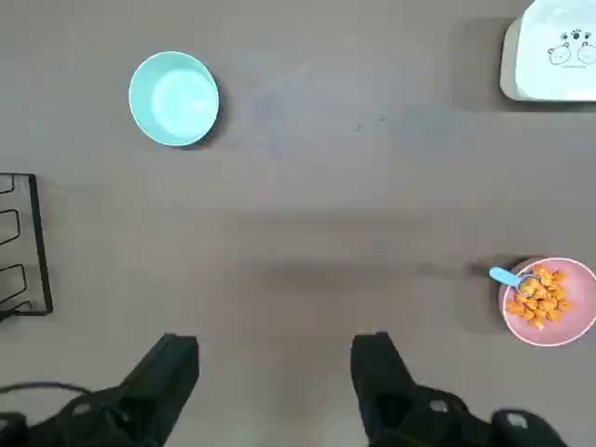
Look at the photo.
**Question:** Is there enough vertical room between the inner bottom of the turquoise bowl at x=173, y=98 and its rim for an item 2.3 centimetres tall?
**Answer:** Yes.

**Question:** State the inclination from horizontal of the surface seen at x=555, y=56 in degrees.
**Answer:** 2

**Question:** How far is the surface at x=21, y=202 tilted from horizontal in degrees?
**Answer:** 1

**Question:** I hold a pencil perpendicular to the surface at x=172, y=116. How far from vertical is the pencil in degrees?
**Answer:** 3

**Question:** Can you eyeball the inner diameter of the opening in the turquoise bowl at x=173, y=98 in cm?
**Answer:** 11.3

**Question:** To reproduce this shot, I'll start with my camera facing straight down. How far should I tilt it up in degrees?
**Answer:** 11

